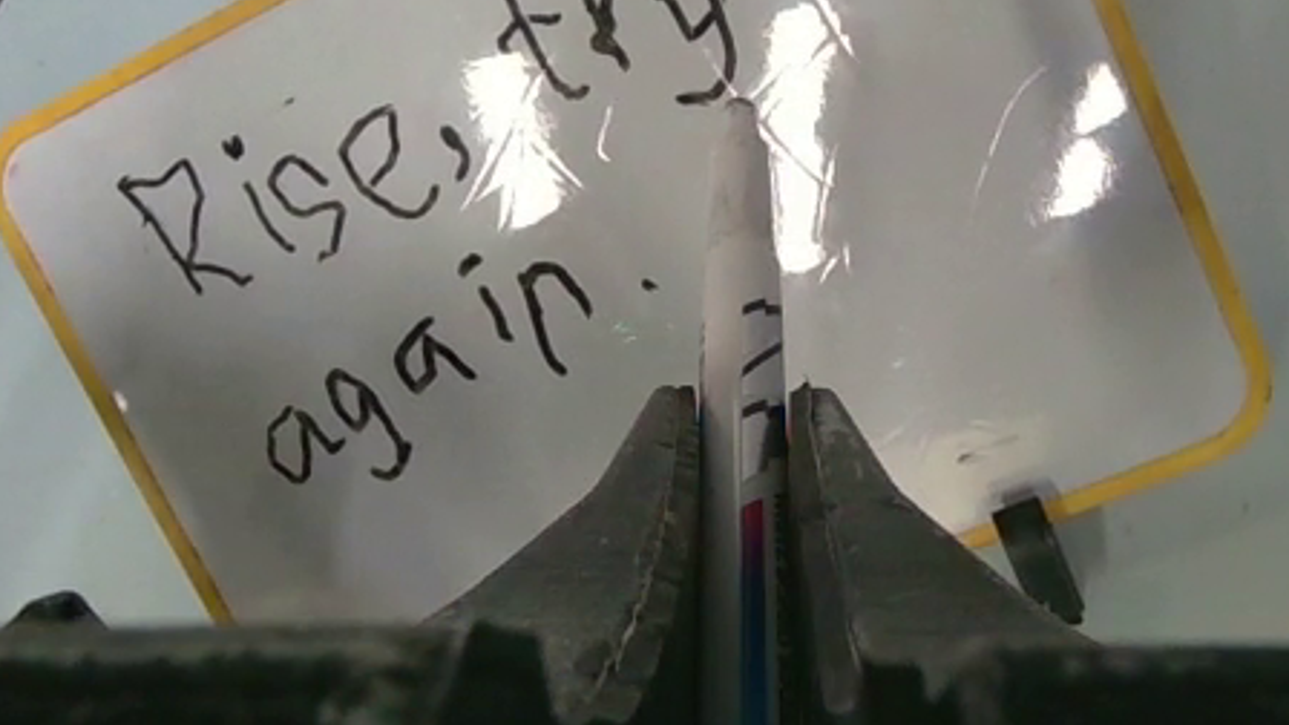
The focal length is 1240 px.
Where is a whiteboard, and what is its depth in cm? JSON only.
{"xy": [352, 214], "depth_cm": 32.9}
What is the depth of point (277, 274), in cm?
33.5
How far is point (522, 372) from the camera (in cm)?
33.2
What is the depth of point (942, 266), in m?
0.310
